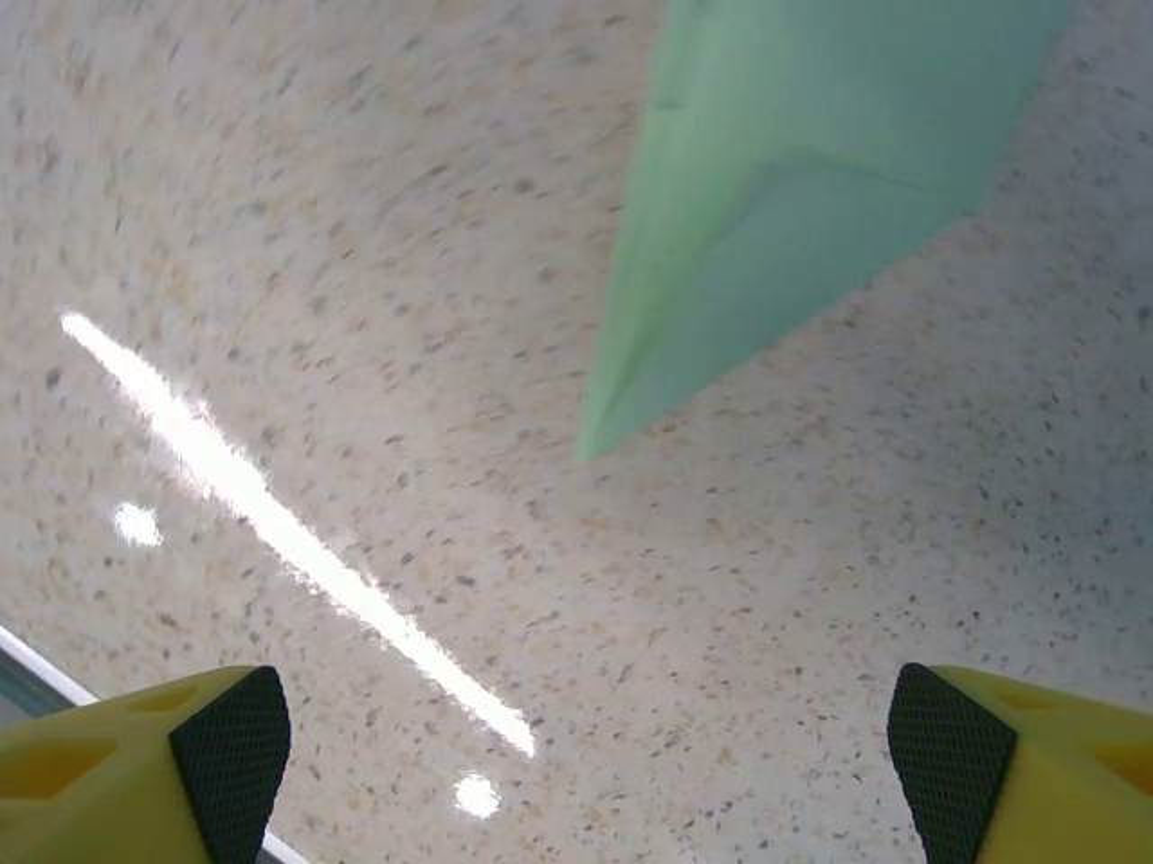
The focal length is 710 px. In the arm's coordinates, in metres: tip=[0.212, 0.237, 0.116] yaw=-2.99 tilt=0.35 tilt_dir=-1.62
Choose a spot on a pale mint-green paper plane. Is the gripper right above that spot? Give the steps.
Pale mint-green paper plane: at (811, 198)
Where the gripper would land: (560, 517)
Offset right in the image ≈ 0.071 m
Offset up in the image ≈ 0.087 m
Image right, in the arm's axes = (cos(yaw), sin(yaw)) = (cos(-2.99), sin(-2.99)) = (-0.989, -0.151)
Image up, in the arm's axes = (-sin(yaw), cos(yaw)) = (0.151, -0.989)
Move = offset right × image right + offset up × image up = 0.071 × (-0.989, -0.151) + 0.087 × (0.151, -0.989) = (-0.057, -0.097) m
New position = tip + move = (0.212, 0.237) + (-0.057, -0.097) = (0.155, 0.140) m
Distance to move = √((-0.057)² + (-0.097)²) = 0.113 m
Lined up (within 0.02 m)? 0.113 ≥ 0.02, so no
